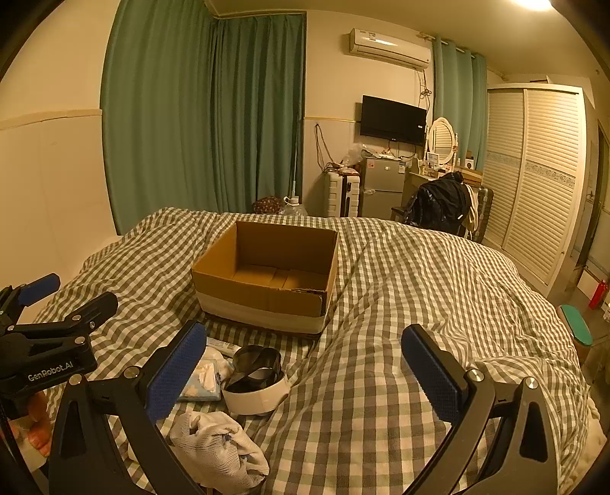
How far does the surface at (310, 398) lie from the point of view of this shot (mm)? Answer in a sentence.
Relative to the camera, the surface at (310, 398) sits at a depth of 198 millimeters.
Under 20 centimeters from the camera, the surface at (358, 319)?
no
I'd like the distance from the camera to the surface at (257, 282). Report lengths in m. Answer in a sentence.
The estimated depth of the surface at (257, 282) from the camera is 0.490 meters.
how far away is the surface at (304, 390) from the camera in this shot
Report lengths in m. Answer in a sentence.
The estimated depth of the surface at (304, 390) from the camera is 0.214 meters.
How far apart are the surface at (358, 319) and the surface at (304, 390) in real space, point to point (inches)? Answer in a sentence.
The surface at (304, 390) lies at a distance from the surface at (358, 319) of about 5.3 inches.
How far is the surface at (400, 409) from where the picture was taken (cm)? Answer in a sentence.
The surface at (400, 409) has a depth from the camera of 14.5 centimeters.
